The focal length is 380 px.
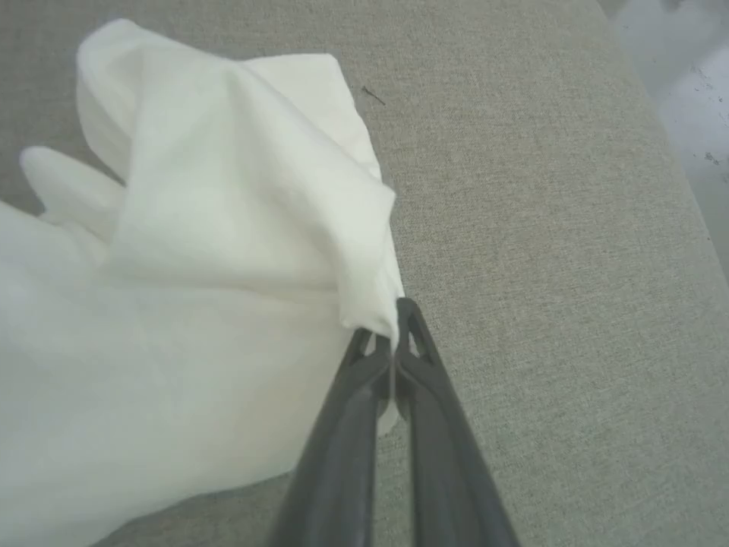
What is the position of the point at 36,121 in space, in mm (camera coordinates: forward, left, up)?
(154, 136, 63)

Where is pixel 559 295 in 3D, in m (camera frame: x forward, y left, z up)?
(0.191, -0.102, -0.011)

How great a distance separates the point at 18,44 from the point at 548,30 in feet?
1.01

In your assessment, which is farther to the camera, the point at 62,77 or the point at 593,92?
the point at 593,92

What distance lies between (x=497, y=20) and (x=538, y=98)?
6.9 cm

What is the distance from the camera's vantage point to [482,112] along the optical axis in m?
0.21

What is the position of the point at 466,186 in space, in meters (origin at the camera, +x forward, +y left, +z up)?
(0.194, -0.054, 0.046)

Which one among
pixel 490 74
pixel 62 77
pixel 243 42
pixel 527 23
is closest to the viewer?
pixel 62 77

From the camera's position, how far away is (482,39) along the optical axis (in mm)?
233

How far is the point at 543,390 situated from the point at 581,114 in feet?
0.56

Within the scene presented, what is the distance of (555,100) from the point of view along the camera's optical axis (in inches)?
8.91

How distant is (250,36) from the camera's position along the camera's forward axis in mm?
190

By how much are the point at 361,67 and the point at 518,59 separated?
4.26 inches

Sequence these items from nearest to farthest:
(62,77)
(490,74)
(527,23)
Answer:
1. (62,77)
2. (490,74)
3. (527,23)

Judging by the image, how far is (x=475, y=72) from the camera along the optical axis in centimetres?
22.0

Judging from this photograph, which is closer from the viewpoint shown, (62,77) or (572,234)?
(62,77)

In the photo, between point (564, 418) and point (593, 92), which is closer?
point (564, 418)

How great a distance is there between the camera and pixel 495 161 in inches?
7.98

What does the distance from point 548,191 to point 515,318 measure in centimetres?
7.7

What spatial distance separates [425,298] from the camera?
0.17m

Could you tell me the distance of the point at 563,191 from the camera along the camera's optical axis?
0.21 m

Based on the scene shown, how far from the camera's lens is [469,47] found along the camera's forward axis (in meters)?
0.23

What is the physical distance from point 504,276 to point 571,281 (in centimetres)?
3.9
